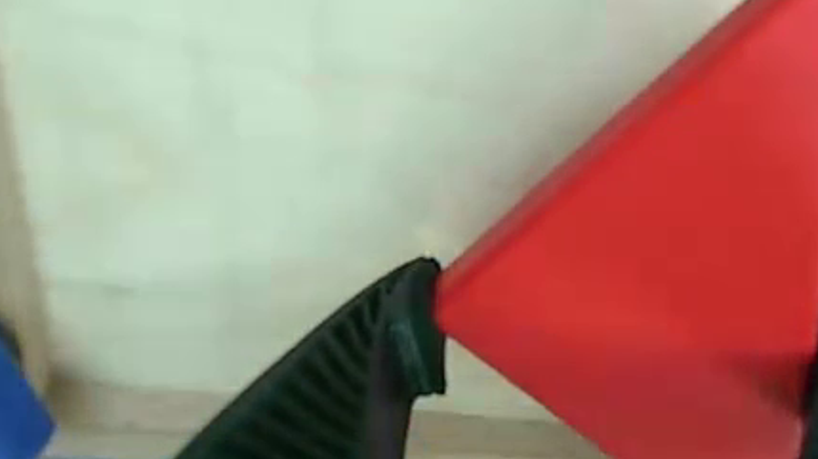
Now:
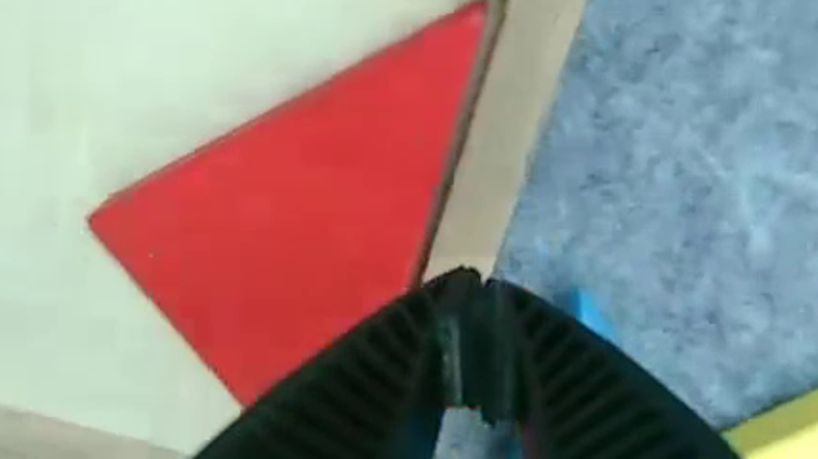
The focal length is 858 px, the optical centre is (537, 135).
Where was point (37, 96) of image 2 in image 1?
[333, 58]
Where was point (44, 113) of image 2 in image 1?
[342, 76]
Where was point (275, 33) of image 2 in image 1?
out of view
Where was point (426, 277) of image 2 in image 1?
hidden
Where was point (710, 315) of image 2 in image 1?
out of view
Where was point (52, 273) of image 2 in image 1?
[352, 245]
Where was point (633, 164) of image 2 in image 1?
out of view
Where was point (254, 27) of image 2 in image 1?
out of view
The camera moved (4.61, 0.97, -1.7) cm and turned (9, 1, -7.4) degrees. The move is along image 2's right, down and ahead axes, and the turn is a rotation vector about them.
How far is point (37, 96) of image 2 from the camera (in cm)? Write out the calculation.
Match in image 1: (333, 58)
Lens distortion: small
With the camera's turn undone = (333, 58) rotated by (-9, -1, 7.4) degrees = (321, 166)
Disparity in x = 321 − 37 = 284 px
Pixels from centre = 321 − 537 = -216 px
Depth = (focal length × move right − pixels from centre × move ahead) / disparity = (858 × 4.61 − (-216) × (-1.7)) / 284 = (3955.38 − 367.2) / 284 = 3588.18 / 284 = 12.6 cm
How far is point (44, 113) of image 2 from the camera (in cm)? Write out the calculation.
Match in image 1: (342, 76)
Lens distortion: small
With the camera's turn undone = (342, 76) rotated by (-9, -1, 7.4) degrees = (327, 185)
Disparity in x = 327 − 44 = 283 px
Pixels from centre = 327 − 537 = -210 px
Depth = (focal length × move right − pixels from centre × move ahead) / disparity = (858 × 4.61 − (-210) × (-1.7)) / 283 = (3955.38 − 357) / 283 = 3598.38 / 283 = 12.7 cm
